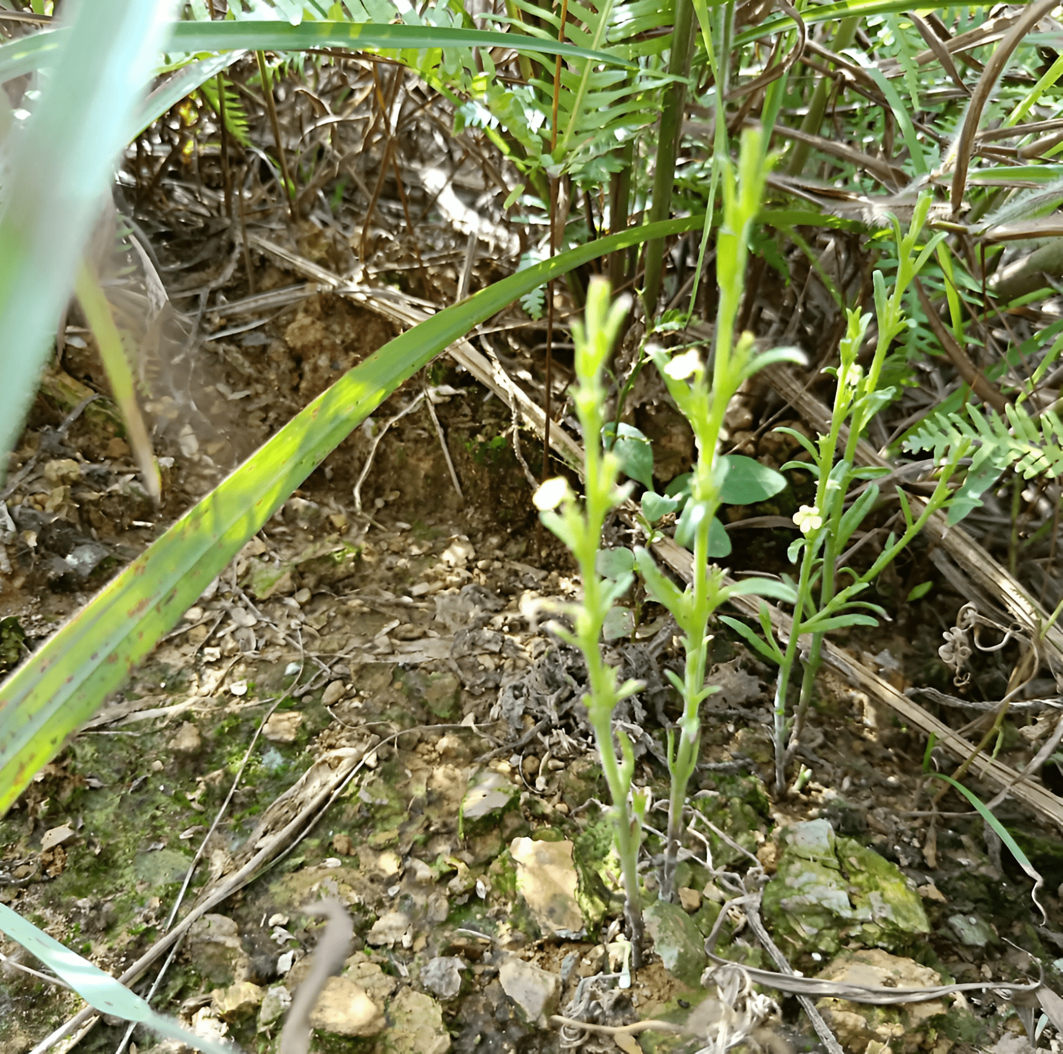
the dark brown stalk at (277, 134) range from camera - 43.5 centimetres.
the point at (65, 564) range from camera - 36.6 centimetres.
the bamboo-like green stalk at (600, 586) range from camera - 21.2 centimetres.
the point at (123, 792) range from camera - 32.0 centimetres.
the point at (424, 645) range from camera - 37.3 centimetres.
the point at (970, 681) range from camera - 37.6 centimetres.
